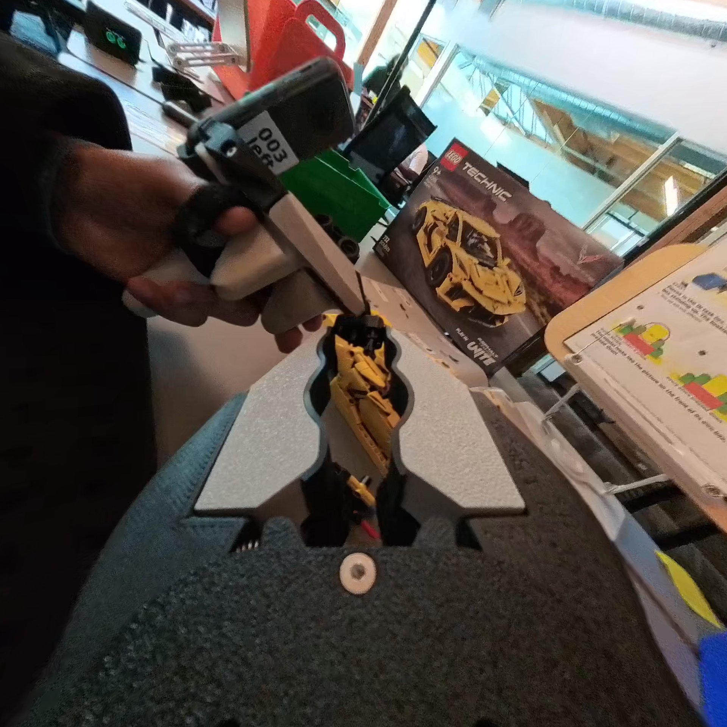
The depth of pixel (303, 438) is three inches.
Seen from the camera, pixel (425, 518) lies at a depth of three inches.
In the real scene, pixel (497, 119) and pixel (648, 58) are separated by sixty-eight inches, point to point.
A straight line from pixel (462, 674) to pixel (479, 78) would be two hundred fifty-five inches long.
Of pixel (497, 119) and pixel (648, 58), the one in front from the camera's view is pixel (648, 58).
